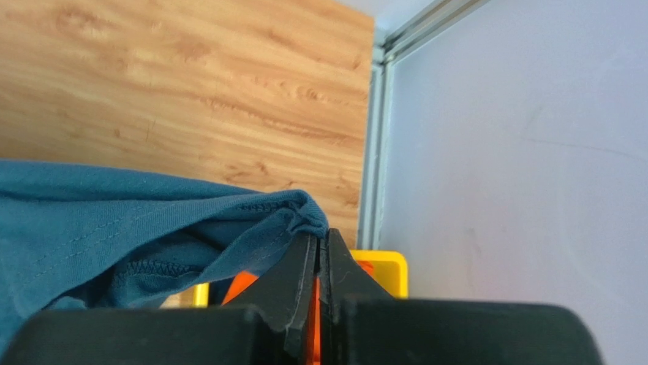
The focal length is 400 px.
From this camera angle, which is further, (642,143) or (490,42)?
(490,42)

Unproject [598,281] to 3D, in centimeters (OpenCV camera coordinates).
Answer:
(22.3, 8.1, 32.2)

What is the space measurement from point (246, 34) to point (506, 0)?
31.5cm

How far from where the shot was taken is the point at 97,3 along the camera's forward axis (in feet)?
1.362

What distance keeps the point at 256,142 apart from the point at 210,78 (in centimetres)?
9.2

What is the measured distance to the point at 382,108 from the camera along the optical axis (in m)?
0.628

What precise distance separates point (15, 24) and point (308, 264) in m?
0.440

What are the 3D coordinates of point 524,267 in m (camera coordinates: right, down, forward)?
(0.193, 0.082, 0.381)

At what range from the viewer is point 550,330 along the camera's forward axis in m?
0.033

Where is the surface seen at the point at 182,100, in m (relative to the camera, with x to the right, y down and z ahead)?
(-0.159, -0.092, 0.443)

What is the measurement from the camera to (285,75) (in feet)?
1.673

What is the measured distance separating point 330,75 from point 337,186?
0.153 m

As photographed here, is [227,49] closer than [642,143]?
No

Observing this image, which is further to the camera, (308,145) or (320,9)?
(320,9)

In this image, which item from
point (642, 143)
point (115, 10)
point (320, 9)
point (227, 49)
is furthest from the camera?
point (320, 9)

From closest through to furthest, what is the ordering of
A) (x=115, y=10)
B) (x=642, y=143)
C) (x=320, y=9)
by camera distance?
(x=642, y=143)
(x=115, y=10)
(x=320, y=9)

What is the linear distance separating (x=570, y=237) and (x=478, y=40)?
0.900ft

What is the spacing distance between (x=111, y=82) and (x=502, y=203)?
0.431 metres

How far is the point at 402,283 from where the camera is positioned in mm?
474

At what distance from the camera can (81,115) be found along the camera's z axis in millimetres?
392

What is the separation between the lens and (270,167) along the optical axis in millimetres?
480

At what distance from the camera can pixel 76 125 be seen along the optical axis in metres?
0.388

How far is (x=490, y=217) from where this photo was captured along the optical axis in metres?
0.428
